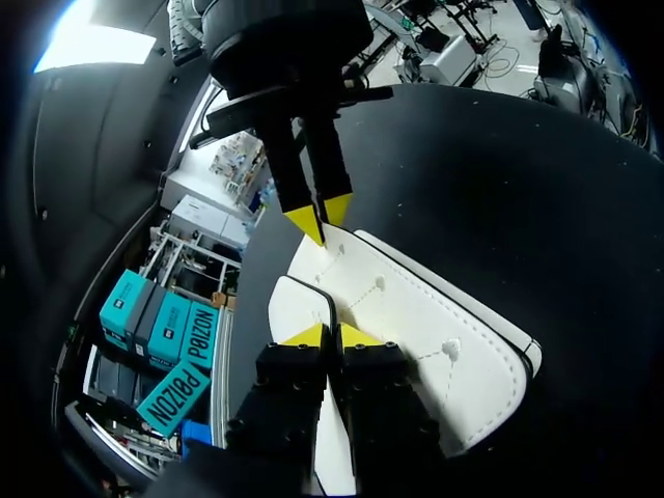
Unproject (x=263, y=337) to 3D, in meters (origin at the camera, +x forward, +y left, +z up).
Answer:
(0.337, 0.116, -0.153)

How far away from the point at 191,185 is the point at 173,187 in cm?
46.7

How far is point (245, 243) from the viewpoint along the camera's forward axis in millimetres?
4092

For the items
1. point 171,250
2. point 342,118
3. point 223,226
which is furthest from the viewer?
point 223,226

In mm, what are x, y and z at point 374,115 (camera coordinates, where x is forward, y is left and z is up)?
(314, -71, 219)

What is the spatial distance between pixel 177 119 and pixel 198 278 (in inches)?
142.18

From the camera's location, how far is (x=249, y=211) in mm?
4776

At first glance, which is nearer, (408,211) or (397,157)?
(408,211)

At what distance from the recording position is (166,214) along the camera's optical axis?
4231 millimetres

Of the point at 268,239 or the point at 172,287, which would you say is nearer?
the point at 268,239

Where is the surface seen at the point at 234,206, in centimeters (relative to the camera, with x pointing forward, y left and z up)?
(470.7, 224.2, 93.7)

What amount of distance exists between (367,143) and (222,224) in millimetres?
4507

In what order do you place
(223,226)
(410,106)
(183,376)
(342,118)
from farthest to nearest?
(223,226), (183,376), (342,118), (410,106)

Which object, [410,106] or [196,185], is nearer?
[410,106]

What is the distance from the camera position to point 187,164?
4336 mm

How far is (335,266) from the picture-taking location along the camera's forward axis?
0.154m

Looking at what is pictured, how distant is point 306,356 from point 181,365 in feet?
3.017

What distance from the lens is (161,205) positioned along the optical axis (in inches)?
166.45

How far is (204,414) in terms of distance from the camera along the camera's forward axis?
0.577m

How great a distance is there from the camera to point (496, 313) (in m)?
0.089

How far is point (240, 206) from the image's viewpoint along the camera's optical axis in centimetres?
475.8

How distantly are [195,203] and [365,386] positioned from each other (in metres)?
5.100

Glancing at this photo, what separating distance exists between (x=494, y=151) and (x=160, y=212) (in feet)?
19.668
